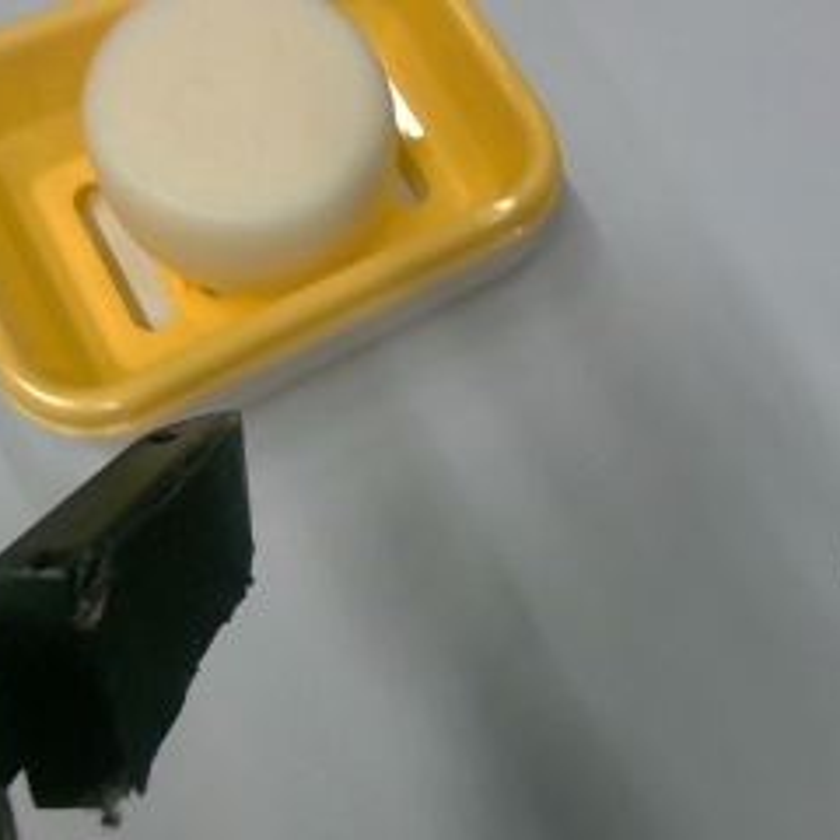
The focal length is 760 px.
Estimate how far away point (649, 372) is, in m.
0.202
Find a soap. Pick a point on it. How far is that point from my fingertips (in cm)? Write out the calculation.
Where the fingertips would meet: at (538, 463), depth ≈ 11.2 cm
Soap: at (239, 134), depth ≈ 15.2 cm
Forward = object depth − fingertip depth = 15.2 − 11.2 = 4.0 cm
Right of the fingertips ≈ -5.7 cm
Down from the fingertips ≈ -6.4 cm
Total distance = √(forward² + right² + down²) = √(4.0² + (-5.7)² + (-6.4)²) = 9.5 cm
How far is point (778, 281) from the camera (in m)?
0.213
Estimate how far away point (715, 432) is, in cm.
20.0
